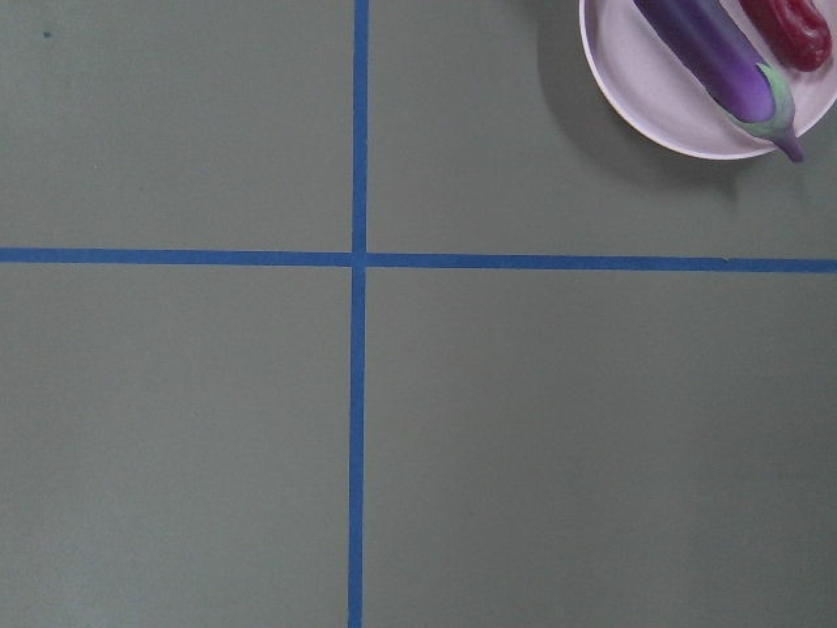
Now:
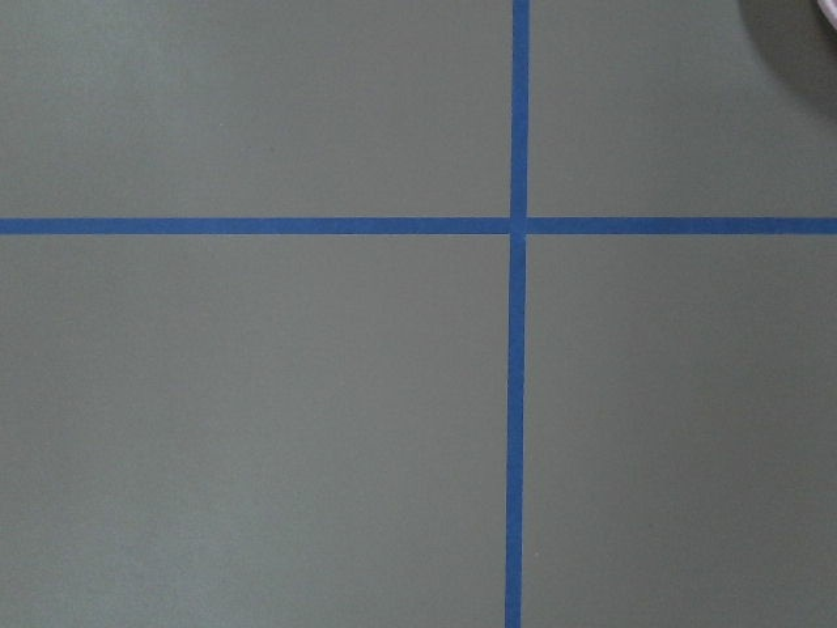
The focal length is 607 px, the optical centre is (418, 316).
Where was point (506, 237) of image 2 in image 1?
[348, 269]
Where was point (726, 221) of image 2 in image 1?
[530, 258]
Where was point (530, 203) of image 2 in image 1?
[368, 241]
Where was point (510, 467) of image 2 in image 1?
[353, 467]
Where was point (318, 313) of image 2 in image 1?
[182, 334]
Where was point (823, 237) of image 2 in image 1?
[607, 272]
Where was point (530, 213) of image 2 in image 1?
[368, 250]
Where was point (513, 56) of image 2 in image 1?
[353, 116]
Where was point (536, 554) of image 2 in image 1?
[375, 541]
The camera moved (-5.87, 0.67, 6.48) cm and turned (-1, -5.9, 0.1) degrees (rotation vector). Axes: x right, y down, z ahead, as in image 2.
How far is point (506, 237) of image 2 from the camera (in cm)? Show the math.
In image 1: (348, 269)
Lens distortion: small
With the camera's turn undone = (348, 269) rotated by (1, 5.9, -0.1) degrees = (411, 259)
Disparity in x = 411 - 506 = -95 px
Pixels from centre = 411 - 418 = -7 px
Depth = (focal length * move right - pixels from centre * move ahead) / disparity = (607 * (-5.87) - (-7) * 6.48) / (-95) = (-3563.09 - (-45.36)) / (-95) = -3517.73 / (-95) = 37.0 cm
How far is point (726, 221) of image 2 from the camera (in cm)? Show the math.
In image 1: (530, 258)
Lens distortion: small
With the camera's turn undone = (530, 258) rotated by (1, 5.9, -0.1) degrees = (596, 245)
Disparity in x = 596 - 726 = -130 px
Pixels from centre = 596 - 418 = 178 px
Depth = (focal length * move right - pixels from centre * move ahead) / disparity = (607 * (-5.87) - 178 * 6.48) / (-130) = (-3563.09 - 1153.44) / (-130) = -4716.53 / (-130) = 36.3 cm
